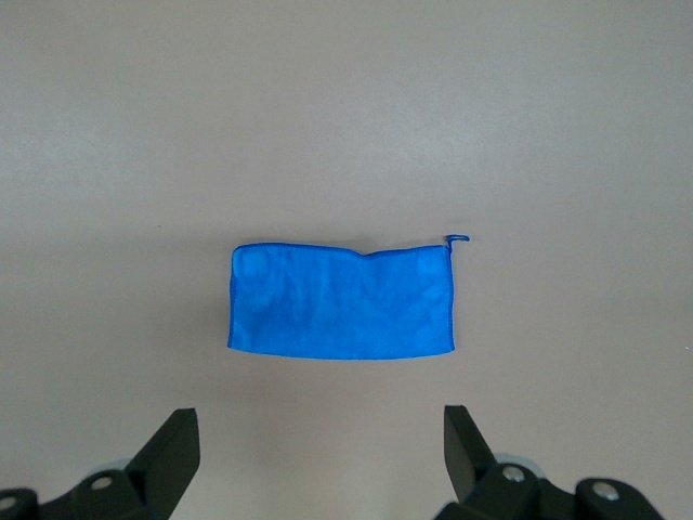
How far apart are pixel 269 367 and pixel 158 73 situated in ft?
1.314

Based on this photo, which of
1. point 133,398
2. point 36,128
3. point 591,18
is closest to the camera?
point 591,18

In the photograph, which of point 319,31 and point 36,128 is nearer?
point 319,31

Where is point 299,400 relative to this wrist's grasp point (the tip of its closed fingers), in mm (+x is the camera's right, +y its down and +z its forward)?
(-58, 132, 415)

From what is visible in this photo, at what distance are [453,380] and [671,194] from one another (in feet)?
1.164

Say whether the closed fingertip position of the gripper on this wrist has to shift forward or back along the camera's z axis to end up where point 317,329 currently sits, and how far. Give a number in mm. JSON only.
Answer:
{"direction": "forward", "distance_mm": 393}

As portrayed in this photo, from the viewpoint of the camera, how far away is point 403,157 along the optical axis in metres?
0.513

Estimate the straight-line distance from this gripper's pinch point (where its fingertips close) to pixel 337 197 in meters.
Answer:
0.389

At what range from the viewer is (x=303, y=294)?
1.805 ft

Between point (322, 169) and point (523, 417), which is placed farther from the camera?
point (523, 417)

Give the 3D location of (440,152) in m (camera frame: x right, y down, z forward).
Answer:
(0.111, -0.133, 0.510)

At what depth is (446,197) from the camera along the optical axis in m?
0.519

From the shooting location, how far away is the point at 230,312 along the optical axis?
56.0 centimetres

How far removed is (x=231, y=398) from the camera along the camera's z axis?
1.911 ft

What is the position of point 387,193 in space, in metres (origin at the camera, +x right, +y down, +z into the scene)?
(0.047, -0.085, 0.522)

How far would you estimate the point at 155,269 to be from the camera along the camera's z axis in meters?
0.554

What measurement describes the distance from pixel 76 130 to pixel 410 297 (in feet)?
1.560

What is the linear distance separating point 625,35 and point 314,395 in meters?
0.584

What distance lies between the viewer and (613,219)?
1.687 ft

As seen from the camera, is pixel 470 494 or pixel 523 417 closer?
pixel 470 494

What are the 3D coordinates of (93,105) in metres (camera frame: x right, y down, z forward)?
(-0.320, -0.195, 0.519)

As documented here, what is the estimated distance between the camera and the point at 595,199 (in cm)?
51.1

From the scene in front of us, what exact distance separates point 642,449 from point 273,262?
561 mm

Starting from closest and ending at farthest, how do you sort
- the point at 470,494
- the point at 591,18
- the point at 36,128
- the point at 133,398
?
the point at 470,494 → the point at 591,18 → the point at 36,128 → the point at 133,398

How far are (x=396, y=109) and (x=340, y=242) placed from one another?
6.89 inches

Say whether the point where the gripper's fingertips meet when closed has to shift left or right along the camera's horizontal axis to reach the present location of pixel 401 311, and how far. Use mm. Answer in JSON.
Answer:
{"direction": "right", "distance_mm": 78}

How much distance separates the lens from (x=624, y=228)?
51.5cm
